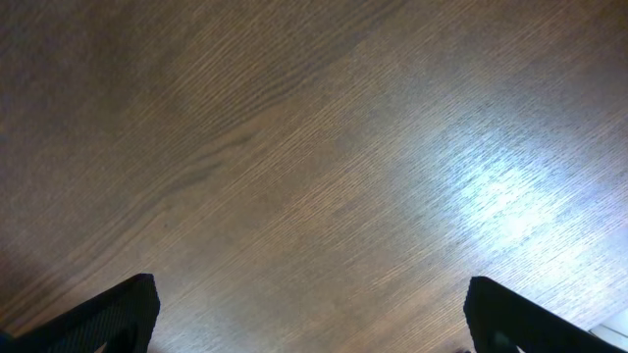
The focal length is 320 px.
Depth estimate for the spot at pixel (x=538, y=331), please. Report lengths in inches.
Roughly 2.6 inches from the viewpoint.
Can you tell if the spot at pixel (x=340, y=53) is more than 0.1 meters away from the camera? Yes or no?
yes
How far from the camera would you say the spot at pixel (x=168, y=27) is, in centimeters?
Estimated at 24.5 centimeters.
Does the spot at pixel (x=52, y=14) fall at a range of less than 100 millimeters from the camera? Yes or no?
no
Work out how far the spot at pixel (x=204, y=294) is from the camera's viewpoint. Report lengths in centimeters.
Looks like 31.1 centimeters.
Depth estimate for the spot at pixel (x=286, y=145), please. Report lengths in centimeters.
I'd estimate 27.1 centimeters.
